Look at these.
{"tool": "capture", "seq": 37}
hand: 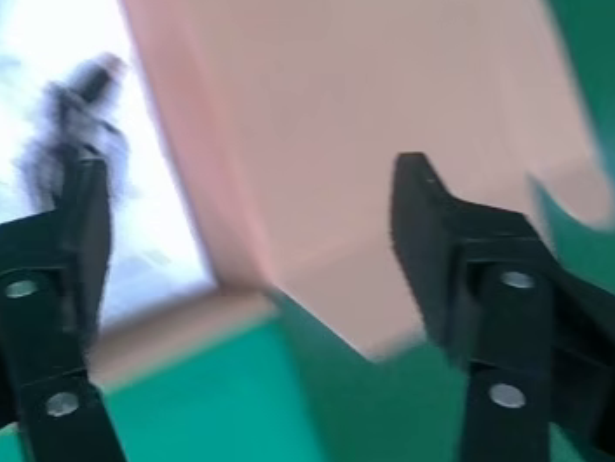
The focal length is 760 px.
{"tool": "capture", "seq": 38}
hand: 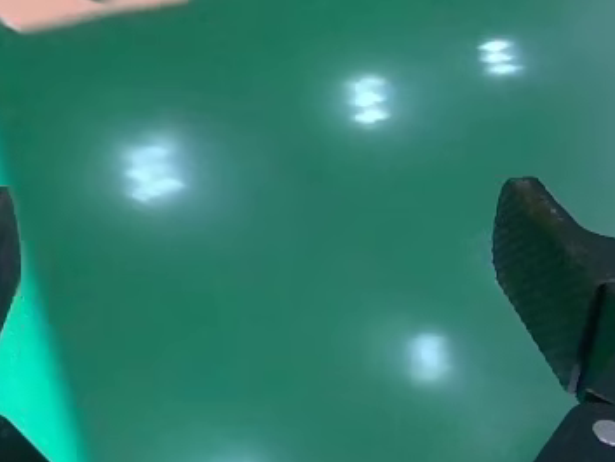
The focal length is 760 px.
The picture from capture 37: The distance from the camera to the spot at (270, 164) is 359mm.
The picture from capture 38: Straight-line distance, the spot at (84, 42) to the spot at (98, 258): 157mm.
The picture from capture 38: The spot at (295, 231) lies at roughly 699mm from the camera.
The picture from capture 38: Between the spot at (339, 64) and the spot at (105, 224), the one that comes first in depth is the spot at (105, 224).
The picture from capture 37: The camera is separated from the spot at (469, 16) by 441mm.
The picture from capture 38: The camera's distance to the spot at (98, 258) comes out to 539mm.
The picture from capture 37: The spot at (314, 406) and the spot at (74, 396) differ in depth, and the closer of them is the spot at (74, 396).
